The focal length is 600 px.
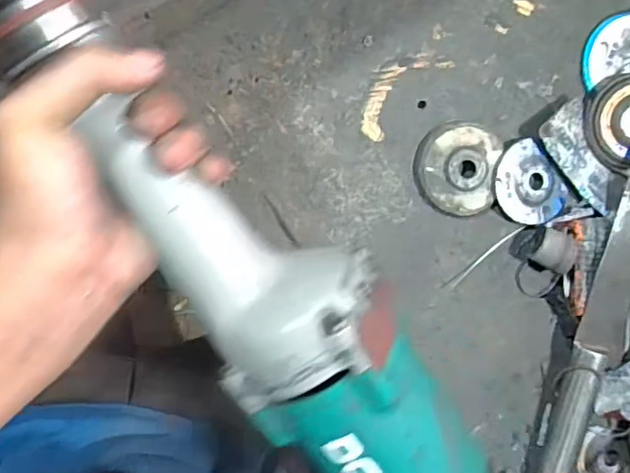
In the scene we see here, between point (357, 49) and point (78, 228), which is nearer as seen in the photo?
point (78, 228)

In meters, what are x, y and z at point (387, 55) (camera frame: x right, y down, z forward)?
(0.063, -0.156, 0.504)

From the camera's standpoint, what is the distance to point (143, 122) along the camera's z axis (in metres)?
0.271

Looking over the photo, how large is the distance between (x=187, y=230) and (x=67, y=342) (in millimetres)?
70

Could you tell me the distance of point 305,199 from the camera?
517mm

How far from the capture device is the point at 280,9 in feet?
1.625

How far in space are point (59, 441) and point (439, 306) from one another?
0.320 metres

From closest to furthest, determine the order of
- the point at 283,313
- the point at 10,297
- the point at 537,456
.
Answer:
1. the point at 10,297
2. the point at 283,313
3. the point at 537,456

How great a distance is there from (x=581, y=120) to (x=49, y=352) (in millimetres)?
452

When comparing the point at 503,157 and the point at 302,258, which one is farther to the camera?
the point at 503,157

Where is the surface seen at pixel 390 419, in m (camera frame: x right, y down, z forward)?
(0.039, 0.092, 0.303)

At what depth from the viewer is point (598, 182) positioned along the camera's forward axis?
0.517 metres

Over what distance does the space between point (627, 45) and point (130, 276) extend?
1.526 feet

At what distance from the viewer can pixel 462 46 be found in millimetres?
506

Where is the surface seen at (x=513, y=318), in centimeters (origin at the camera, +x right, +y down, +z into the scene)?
(18.4, 7.6, 54.3)

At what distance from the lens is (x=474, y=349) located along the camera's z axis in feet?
1.796

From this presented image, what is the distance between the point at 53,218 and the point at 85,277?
3.0 centimetres

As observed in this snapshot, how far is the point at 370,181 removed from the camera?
0.519m

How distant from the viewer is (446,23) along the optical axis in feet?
1.648

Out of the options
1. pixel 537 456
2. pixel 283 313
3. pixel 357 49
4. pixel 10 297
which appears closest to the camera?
pixel 10 297

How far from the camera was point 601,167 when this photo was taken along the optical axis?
20.31 inches

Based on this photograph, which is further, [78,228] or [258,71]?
[258,71]

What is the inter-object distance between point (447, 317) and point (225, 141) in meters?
0.252
